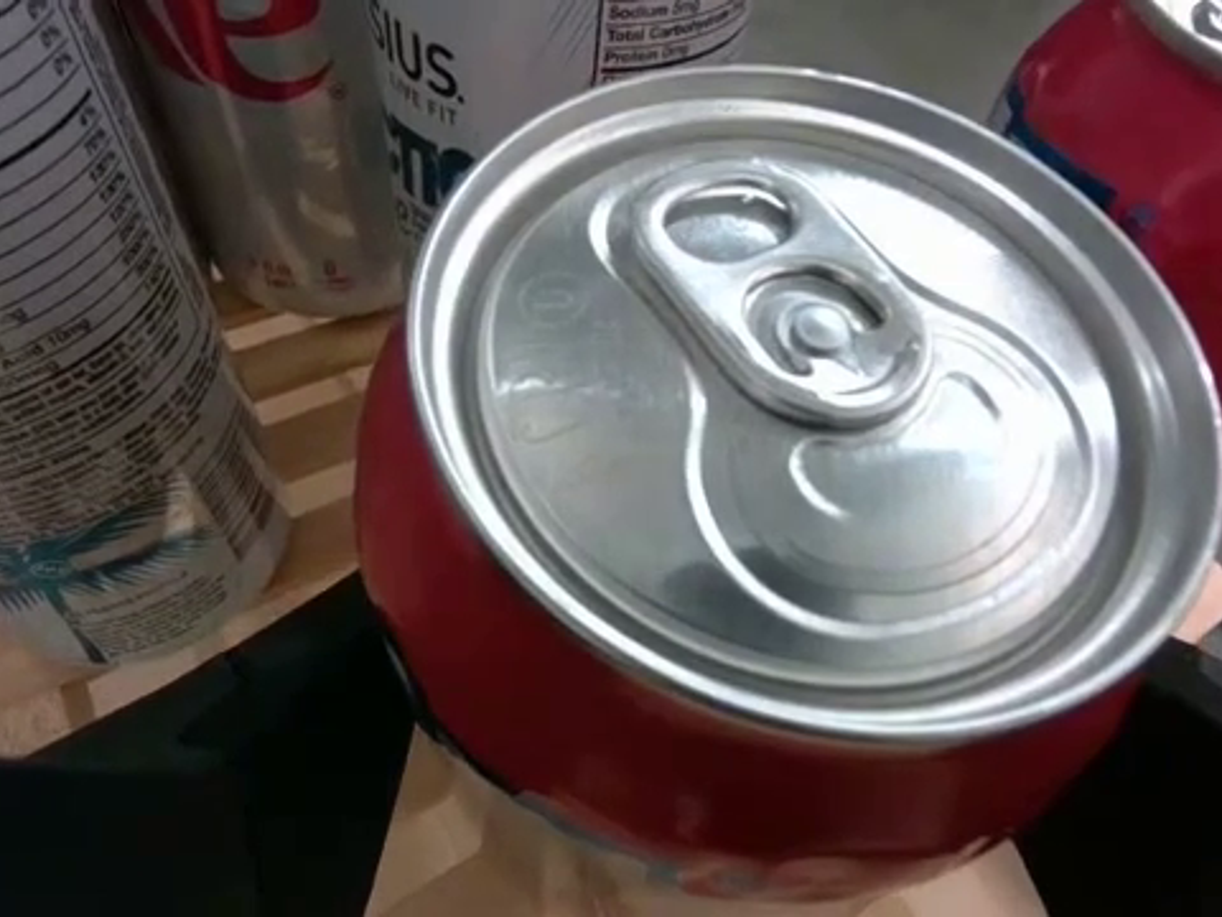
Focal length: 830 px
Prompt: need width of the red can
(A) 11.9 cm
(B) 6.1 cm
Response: (B) 6.1 cm

